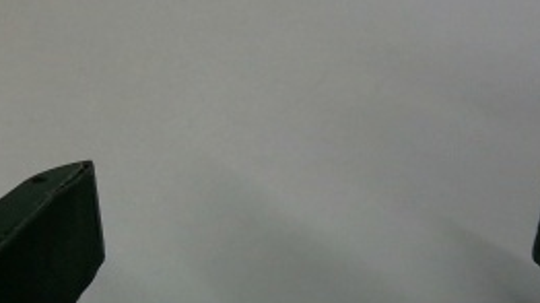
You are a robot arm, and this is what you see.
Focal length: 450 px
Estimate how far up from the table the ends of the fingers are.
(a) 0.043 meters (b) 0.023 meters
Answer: (b) 0.023 meters
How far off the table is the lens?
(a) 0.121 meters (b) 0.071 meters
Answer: (a) 0.121 meters
